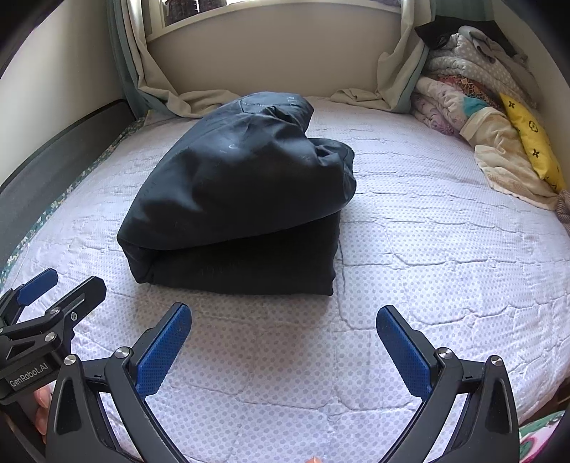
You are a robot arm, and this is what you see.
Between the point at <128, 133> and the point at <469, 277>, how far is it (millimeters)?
1363 mm.

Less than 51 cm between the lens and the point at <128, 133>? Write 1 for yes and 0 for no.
0

